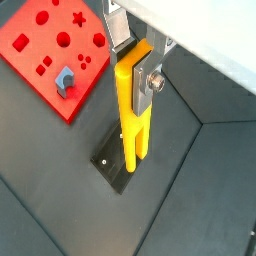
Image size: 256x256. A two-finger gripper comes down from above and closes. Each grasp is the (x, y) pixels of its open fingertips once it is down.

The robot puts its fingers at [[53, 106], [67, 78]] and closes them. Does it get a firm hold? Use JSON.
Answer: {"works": false, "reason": "finger_hits_object"}

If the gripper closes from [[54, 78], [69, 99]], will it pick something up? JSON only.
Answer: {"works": true}

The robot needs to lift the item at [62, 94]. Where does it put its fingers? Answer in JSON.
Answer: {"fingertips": [[54, 76], [79, 84]]}

